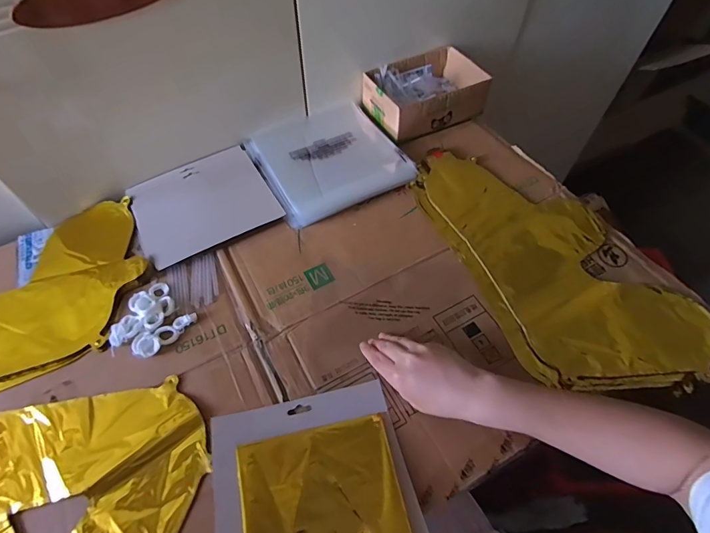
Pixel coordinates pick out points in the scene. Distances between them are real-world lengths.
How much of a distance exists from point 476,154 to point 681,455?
483mm

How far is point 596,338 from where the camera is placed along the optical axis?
52.4 cm

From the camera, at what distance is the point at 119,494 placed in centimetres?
40.5

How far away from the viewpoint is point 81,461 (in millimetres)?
418

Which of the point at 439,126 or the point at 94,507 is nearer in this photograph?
the point at 94,507

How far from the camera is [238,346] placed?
501 mm

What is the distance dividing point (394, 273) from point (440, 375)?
185mm

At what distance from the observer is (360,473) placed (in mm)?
420

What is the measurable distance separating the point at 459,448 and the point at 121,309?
449 millimetres

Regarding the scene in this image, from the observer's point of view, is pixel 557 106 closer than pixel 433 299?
No

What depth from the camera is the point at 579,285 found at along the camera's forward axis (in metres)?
0.56

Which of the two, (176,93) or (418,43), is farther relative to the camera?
(418,43)

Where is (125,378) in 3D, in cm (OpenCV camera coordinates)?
(-27.2, 13.3, 46.9)

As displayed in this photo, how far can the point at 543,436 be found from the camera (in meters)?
0.40

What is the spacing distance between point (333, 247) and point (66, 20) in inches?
16.17

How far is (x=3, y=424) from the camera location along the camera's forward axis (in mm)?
441

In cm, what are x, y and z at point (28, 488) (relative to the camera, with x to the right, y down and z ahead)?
(-33.7, 22.9, 40.6)

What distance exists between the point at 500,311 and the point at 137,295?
18.81 inches

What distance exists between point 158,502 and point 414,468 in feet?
0.87

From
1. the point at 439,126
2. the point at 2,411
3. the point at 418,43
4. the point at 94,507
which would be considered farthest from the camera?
the point at 418,43

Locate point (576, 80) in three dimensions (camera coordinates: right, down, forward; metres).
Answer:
(0.645, -0.545, 1.214)

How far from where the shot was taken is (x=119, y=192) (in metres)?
0.63

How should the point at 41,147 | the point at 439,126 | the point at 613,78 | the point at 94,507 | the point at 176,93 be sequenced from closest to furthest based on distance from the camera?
the point at 94,507 < the point at 41,147 < the point at 176,93 < the point at 439,126 < the point at 613,78
